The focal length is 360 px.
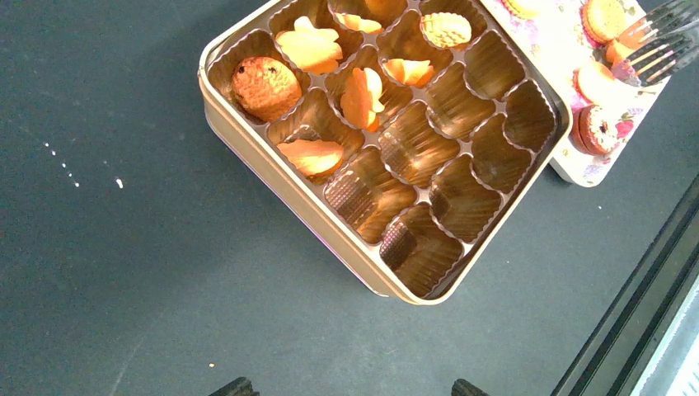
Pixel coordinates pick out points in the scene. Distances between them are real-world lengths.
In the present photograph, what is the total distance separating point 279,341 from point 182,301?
6.1cm

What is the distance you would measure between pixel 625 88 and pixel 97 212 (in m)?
0.45

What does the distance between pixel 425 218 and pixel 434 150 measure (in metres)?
0.05

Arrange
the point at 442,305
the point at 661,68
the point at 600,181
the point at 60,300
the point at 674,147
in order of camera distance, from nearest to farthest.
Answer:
the point at 60,300 < the point at 442,305 < the point at 600,181 < the point at 661,68 < the point at 674,147

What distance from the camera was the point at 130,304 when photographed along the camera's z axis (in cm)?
19.5

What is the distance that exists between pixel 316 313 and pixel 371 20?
19.2 cm

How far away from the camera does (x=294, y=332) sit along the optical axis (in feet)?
0.72

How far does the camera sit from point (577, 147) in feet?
1.03

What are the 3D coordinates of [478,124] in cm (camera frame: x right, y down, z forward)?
(8.3, -5.0, 23.5)

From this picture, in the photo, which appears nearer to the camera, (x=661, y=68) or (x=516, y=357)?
(x=516, y=357)

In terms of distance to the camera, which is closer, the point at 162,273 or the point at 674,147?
the point at 162,273

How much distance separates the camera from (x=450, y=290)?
195 millimetres

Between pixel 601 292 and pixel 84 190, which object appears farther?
pixel 601 292

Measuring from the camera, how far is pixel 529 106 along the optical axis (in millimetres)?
252

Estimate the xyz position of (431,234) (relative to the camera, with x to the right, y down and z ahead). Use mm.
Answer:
(50, 21, 226)

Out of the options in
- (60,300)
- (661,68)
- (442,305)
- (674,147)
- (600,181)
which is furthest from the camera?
(674,147)

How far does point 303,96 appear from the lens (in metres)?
0.19

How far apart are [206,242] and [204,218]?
0.049ft

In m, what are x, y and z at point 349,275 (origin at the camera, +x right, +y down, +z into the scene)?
(-0.002, 0.049, 0.237)

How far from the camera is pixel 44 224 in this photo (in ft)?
0.62

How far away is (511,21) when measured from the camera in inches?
12.33

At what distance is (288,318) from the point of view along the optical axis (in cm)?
22.0

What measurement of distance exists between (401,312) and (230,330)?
11.0cm
